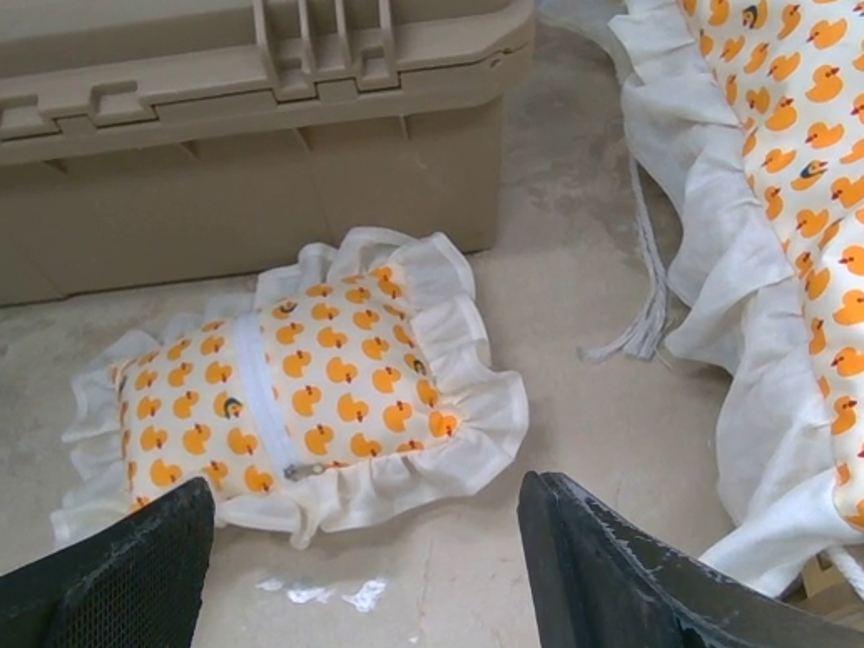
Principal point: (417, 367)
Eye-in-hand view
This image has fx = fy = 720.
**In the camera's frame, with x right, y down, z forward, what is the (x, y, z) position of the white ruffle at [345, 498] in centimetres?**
(-3.7, 6.8, 37.1)

